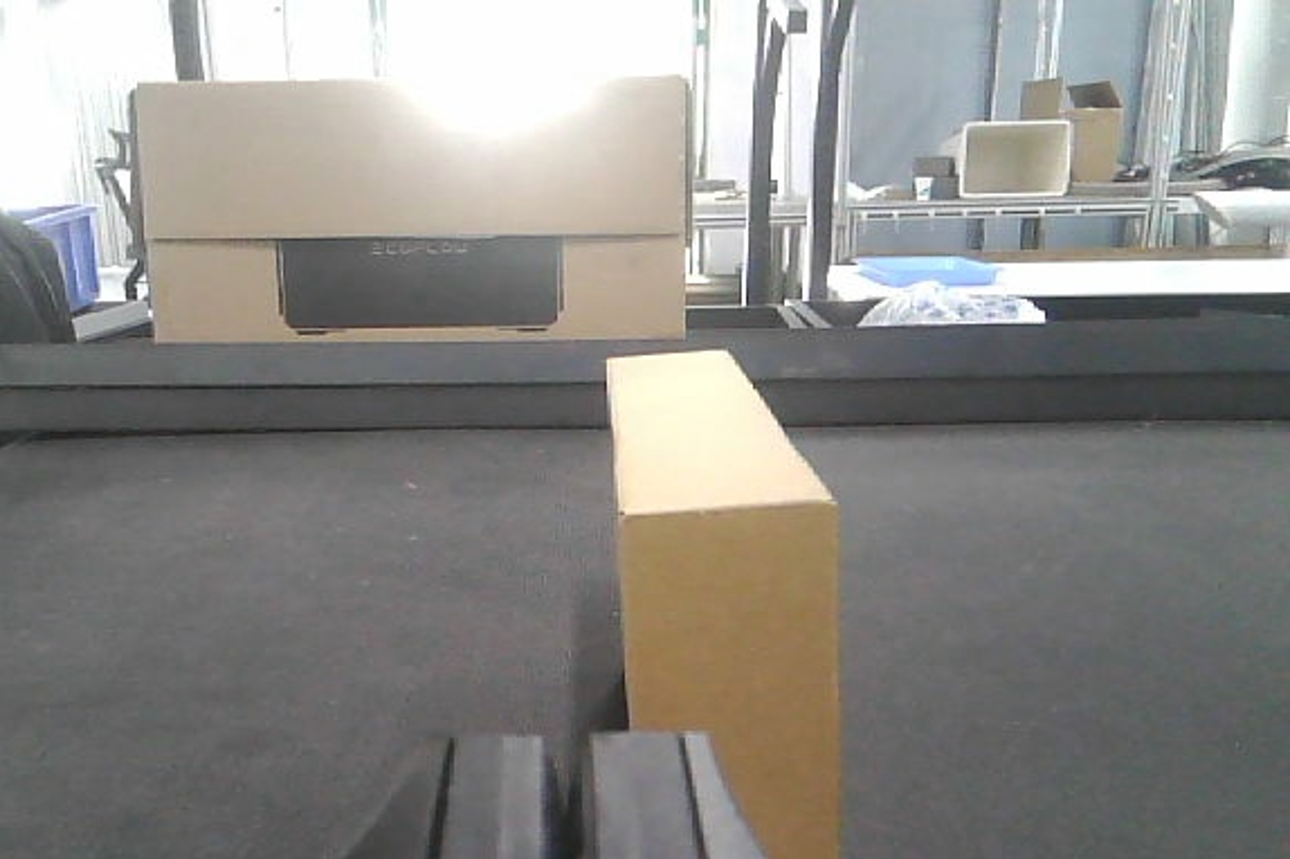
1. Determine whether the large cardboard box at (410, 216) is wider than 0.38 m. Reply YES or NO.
NO
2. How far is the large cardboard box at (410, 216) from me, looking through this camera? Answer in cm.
95 cm
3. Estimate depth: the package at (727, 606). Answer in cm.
28 cm
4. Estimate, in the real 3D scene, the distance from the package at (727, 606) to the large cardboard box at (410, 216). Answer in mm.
731 mm
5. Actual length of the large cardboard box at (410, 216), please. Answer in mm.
479 mm
